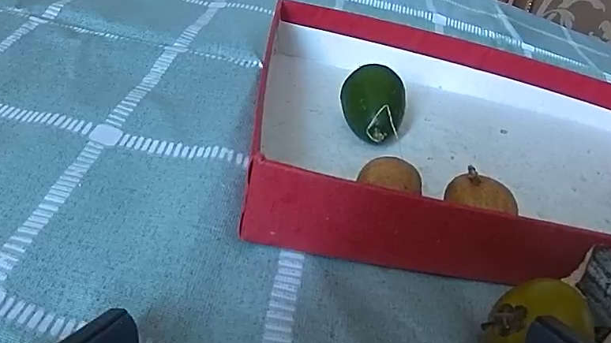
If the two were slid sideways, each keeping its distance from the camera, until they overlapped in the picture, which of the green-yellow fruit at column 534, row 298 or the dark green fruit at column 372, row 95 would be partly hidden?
The dark green fruit
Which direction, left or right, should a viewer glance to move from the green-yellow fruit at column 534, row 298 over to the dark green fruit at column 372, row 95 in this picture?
Left
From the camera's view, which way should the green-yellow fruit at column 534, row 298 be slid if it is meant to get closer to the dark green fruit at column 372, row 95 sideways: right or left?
Left
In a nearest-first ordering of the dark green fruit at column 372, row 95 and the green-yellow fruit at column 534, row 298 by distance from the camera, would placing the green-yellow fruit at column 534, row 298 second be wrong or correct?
Wrong
